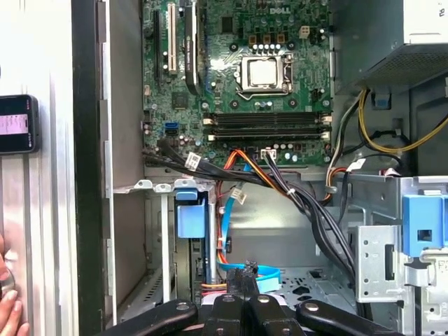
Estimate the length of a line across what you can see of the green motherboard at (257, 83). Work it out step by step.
Physical span: about 24.2 cm
Endpoints: (143, 83), (329, 83)
Span in pixels = 329 - 143 = 186 px
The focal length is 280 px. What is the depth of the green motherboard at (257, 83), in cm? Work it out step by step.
Distance = focal length * physical span / span in pixels = 280 * 24.2 / 186 = 36.4 cm
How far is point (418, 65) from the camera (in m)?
0.263
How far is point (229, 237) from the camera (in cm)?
35.5
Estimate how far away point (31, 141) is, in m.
0.371
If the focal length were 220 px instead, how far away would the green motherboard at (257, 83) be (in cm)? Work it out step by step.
Distance = focal length * physical span / span in pixels = 220 * 24.2 / 186 = 28.6 cm
